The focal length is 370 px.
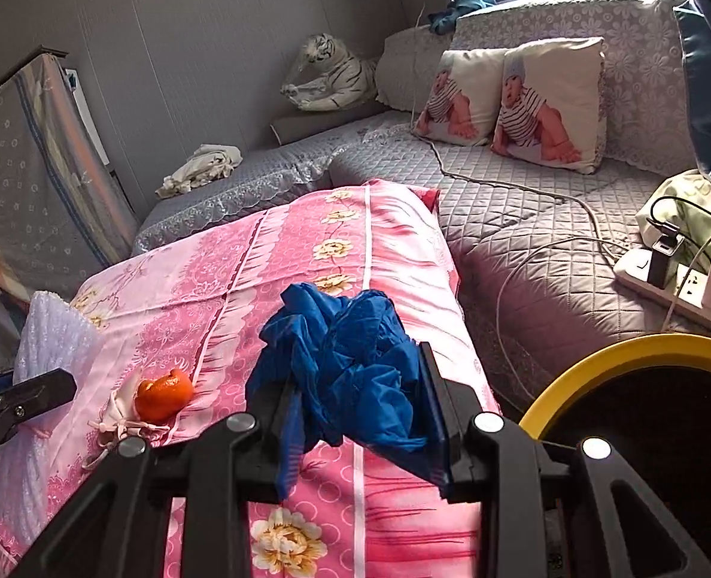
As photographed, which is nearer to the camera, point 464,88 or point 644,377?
point 644,377

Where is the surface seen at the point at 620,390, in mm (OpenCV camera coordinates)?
(219, 90, 240)

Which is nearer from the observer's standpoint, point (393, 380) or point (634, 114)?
point (393, 380)

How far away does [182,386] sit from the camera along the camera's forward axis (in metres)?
0.310

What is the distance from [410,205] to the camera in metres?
0.573

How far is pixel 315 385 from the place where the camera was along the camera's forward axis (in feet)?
0.330

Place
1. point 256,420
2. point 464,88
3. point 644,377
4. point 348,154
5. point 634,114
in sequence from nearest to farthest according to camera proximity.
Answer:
point 256,420, point 644,377, point 634,114, point 464,88, point 348,154

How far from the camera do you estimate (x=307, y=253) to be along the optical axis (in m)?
0.461

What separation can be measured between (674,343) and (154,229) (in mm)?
1682

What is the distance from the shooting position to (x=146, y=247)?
1422 millimetres

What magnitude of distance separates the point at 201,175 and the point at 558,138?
1700 millimetres

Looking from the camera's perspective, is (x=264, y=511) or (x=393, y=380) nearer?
(x=393, y=380)

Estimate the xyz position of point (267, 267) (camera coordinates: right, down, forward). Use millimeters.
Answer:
(-115, -27, 470)

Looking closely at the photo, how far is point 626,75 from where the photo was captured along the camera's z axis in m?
0.636

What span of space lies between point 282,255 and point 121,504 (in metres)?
0.443

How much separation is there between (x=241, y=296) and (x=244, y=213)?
3.745ft

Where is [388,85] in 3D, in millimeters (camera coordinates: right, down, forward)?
(190, -1203, 1944)

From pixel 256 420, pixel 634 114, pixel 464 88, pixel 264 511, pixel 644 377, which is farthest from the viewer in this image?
pixel 464 88

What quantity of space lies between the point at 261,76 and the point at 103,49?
1.157 m

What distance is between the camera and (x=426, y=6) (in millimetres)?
1722

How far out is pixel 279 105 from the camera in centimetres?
215.9

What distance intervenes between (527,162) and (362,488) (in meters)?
0.956

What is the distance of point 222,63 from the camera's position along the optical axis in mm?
1922
